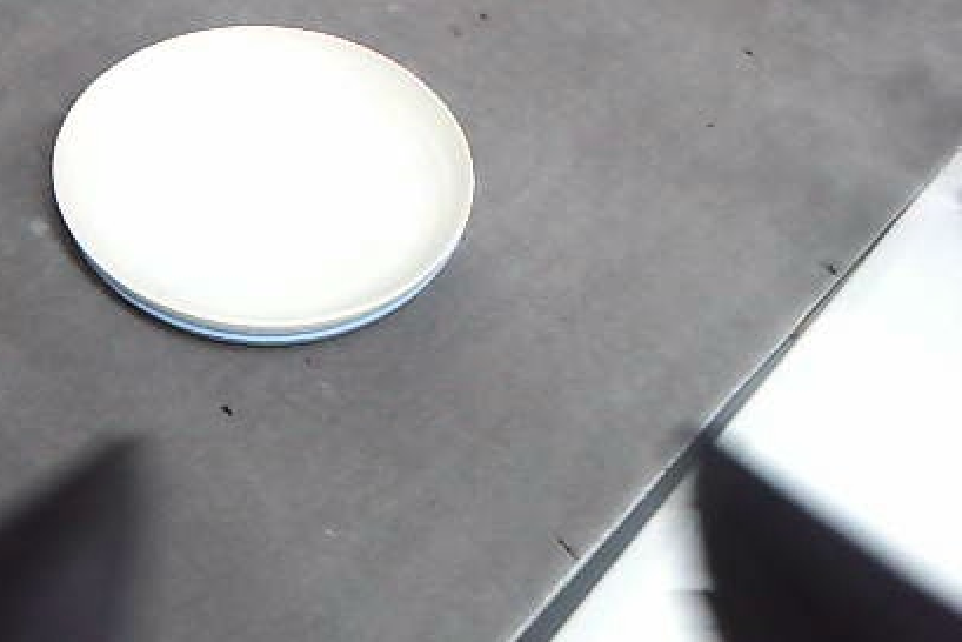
**Horizontal alignment with the white plate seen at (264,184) requires moving which way, left or right?
[A] left
[B] right**
A

**Estimate depth: the white plate.
[A] 4.9 in
[B] 21.5 in
[C] 10.3 in
[D] 45.1 in**
B

